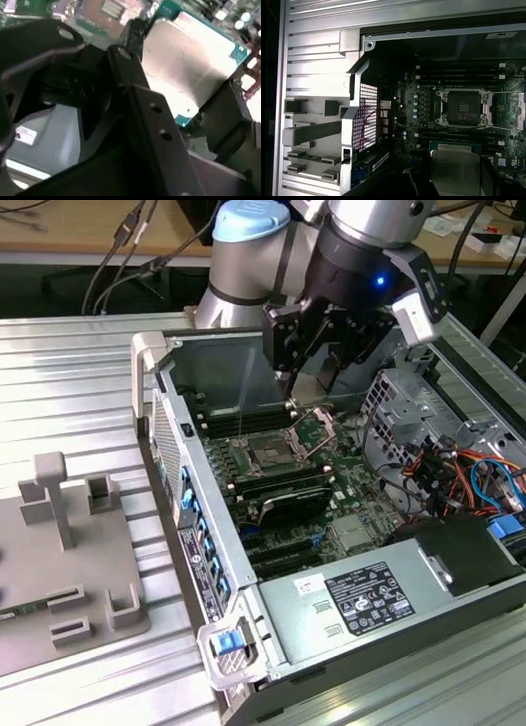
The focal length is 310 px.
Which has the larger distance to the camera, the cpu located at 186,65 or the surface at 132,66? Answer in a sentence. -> The more distant is the cpu located at 186,65.
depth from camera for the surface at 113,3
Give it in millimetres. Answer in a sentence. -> The depth is 307 millimetres.
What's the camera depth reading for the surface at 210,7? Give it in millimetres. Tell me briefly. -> Approximately 296 millimetres.
